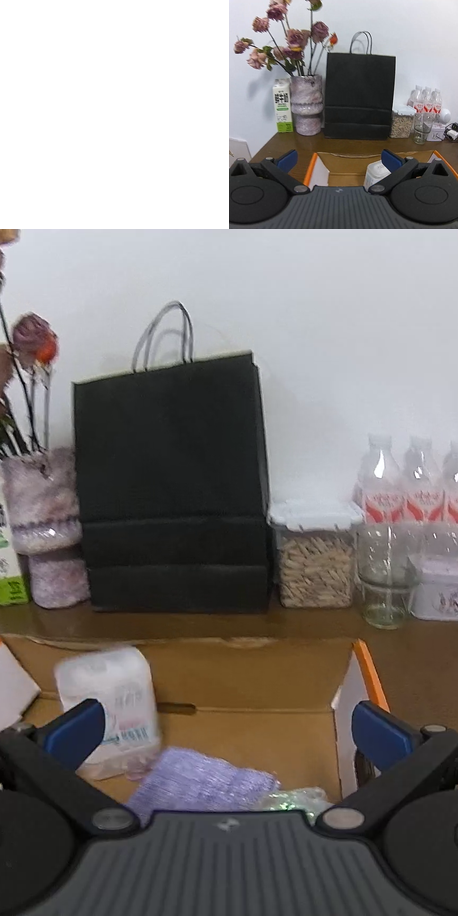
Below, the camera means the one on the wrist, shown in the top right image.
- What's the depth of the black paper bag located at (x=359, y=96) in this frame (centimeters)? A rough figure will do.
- Roughly 48 cm
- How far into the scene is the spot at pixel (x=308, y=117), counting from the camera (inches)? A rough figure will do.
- Roughly 20 in
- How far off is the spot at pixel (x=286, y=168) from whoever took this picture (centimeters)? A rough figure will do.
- Roughly 11 cm
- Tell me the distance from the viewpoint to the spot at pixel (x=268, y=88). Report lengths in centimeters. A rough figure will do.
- Roughly 59 cm
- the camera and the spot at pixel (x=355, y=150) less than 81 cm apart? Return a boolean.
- True
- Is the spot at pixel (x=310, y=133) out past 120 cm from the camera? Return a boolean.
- False
